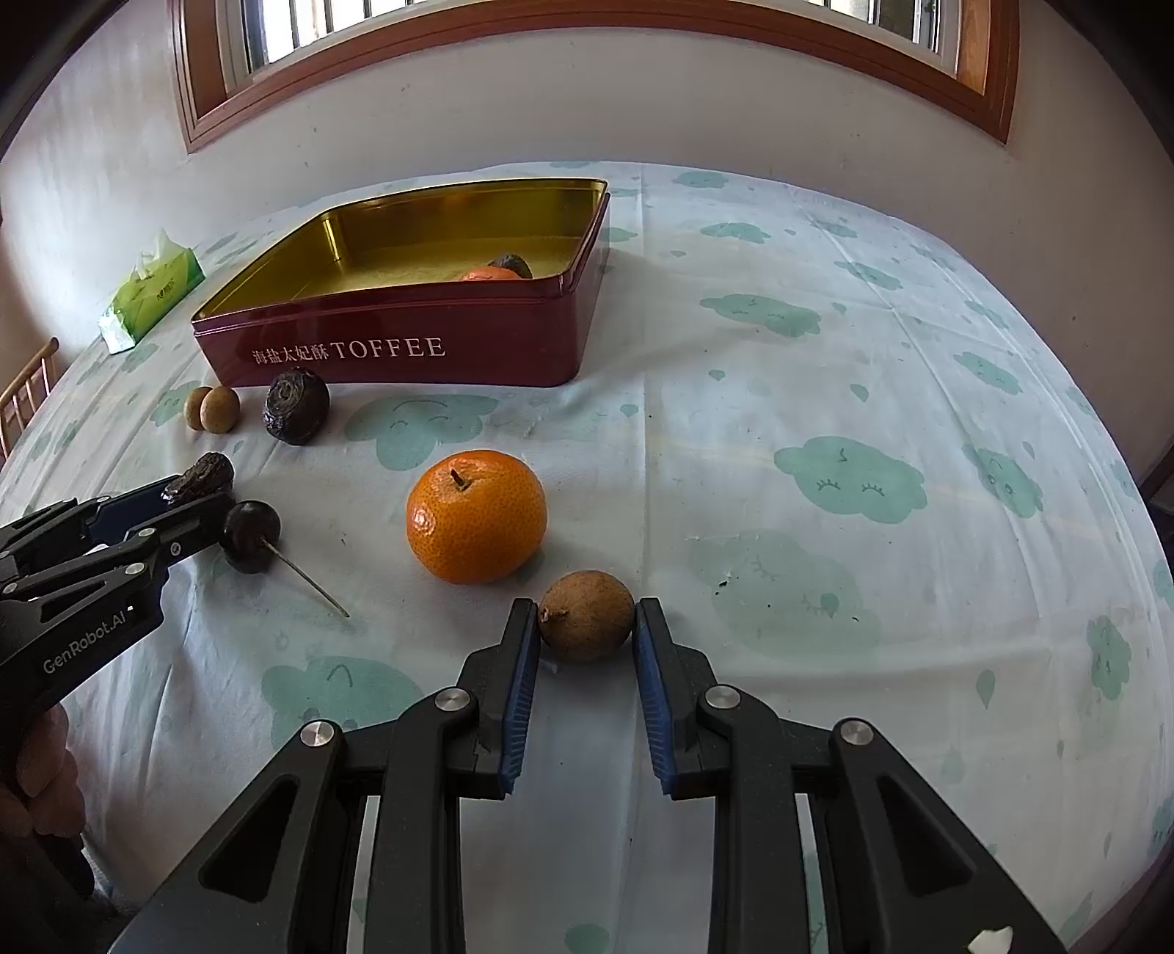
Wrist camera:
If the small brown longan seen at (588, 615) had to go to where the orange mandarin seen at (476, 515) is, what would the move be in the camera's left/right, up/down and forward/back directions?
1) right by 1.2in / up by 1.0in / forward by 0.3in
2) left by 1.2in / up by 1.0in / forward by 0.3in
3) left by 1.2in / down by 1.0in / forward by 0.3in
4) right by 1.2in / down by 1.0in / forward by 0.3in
2) left by 1.2in / up by 1.0in / forward by 0.3in

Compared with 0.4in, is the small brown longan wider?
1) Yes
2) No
1) Yes

